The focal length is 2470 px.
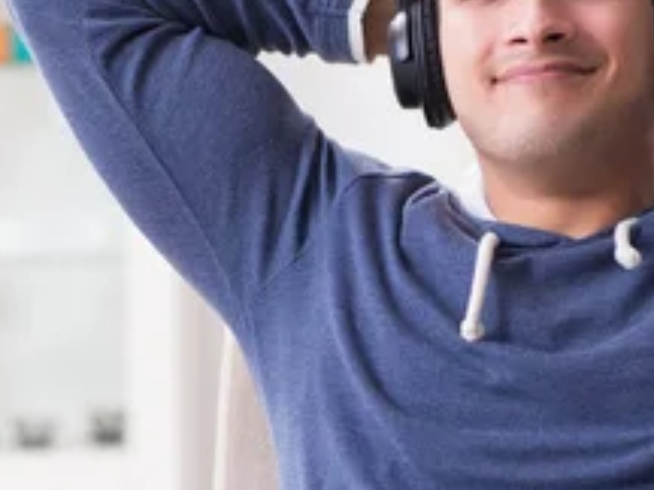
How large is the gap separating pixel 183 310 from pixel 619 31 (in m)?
2.88

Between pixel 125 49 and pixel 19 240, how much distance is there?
2958 mm

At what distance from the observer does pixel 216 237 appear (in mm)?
1897

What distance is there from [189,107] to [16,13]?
8.0 inches

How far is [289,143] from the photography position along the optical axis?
192cm

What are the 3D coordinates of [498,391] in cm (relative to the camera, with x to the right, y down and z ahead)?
(12, 10, 176)

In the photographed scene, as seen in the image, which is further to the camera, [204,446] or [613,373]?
[204,446]

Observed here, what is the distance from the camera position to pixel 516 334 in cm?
178

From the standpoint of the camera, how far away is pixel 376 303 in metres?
1.82

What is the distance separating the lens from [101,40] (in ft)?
6.45

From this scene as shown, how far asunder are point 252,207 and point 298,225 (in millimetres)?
37

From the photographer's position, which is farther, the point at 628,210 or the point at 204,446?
the point at 204,446

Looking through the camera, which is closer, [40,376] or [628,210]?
[628,210]

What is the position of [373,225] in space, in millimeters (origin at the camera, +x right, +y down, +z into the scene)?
(36, -15, 1877)

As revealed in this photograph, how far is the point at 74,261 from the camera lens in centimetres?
487

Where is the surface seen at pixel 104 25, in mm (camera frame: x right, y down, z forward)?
(-177, -174, 1970)

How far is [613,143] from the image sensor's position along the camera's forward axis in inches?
74.1

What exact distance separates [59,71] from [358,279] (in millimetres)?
328

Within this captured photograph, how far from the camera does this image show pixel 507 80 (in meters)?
1.87

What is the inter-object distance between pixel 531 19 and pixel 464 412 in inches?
12.1

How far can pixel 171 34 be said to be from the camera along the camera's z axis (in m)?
1.98
